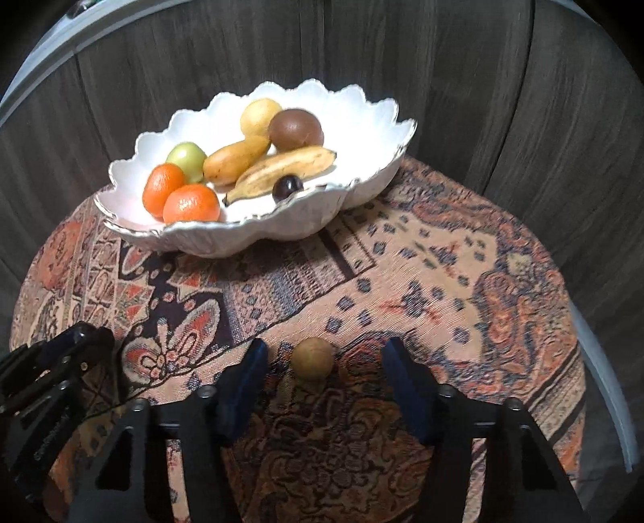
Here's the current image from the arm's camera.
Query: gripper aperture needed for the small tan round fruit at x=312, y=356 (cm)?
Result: 2
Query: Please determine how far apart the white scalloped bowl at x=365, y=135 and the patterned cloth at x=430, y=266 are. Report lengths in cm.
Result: 15
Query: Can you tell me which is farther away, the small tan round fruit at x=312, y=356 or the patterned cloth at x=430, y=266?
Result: patterned cloth
